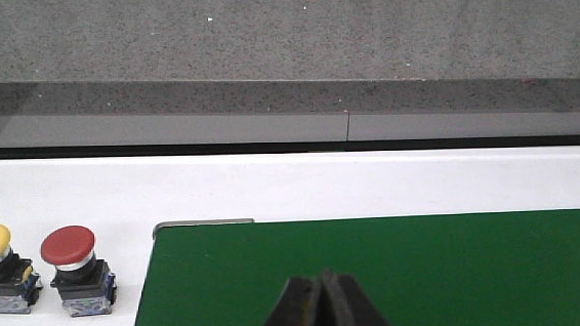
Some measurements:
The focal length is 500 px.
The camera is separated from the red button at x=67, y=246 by 0.38 m.
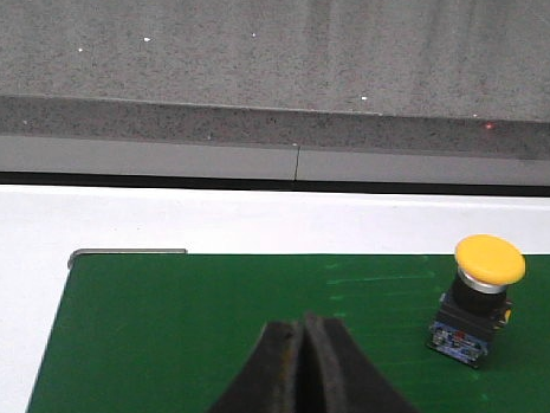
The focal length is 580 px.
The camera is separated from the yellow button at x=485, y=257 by 0.32 m.
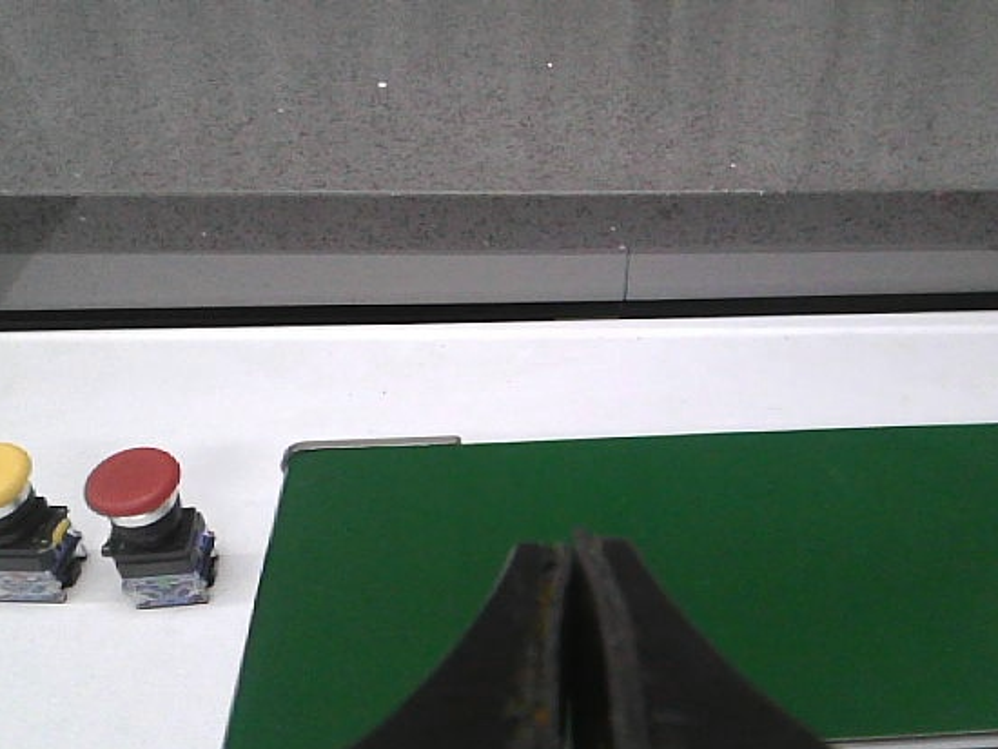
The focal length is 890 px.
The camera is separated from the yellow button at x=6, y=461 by 0.39 m.
